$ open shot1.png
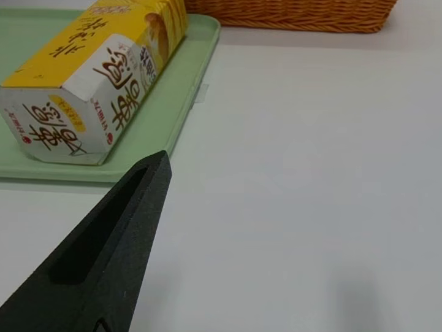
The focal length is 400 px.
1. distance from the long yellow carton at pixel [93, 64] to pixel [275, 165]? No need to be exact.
The distance of the long yellow carton at pixel [93, 64] from pixel [275, 165] is about 13cm.
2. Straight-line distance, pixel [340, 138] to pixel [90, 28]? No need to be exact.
The distance from pixel [340, 138] to pixel [90, 28] is 20cm.
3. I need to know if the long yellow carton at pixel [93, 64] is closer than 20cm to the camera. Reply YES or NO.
NO
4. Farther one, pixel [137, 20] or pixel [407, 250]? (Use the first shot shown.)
Checking pixel [137, 20] against pixel [407, 250], the farther from the camera turns out to be pixel [137, 20].
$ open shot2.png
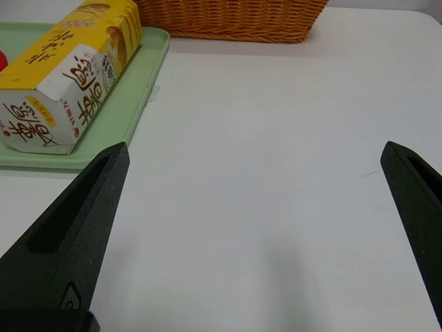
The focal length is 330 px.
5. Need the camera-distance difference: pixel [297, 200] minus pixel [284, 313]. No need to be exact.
The difference in camera distance, pixel [297, 200] minus pixel [284, 313], is 6cm.
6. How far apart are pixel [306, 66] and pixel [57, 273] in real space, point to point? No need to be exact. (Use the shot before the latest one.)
distance from pixel [306, 66] to pixel [57, 273] is roughly 34cm
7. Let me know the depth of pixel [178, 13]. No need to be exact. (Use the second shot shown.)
The camera is separated from pixel [178, 13] by 42cm.
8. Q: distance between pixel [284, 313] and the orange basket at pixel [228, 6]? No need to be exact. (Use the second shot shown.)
As the crow flies, pixel [284, 313] to the orange basket at pixel [228, 6] is 35cm.
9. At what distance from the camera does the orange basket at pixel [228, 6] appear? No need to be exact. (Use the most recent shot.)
The distance between the lens and the orange basket at pixel [228, 6] is 40cm.
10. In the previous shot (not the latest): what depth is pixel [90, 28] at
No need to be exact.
Pixel [90, 28] has a depth from the camera of 31cm.
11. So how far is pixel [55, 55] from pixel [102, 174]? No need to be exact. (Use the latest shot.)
The straight-line distance between pixel [55, 55] and pixel [102, 174] is 21cm.
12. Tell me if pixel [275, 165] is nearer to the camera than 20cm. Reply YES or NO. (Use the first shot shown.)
NO
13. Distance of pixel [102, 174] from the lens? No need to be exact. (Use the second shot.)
Looking through the camera, pixel [102, 174] is about 10cm away.
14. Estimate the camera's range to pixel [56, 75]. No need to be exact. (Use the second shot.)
As far as I can tell, pixel [56, 75] is 25cm from the camera.
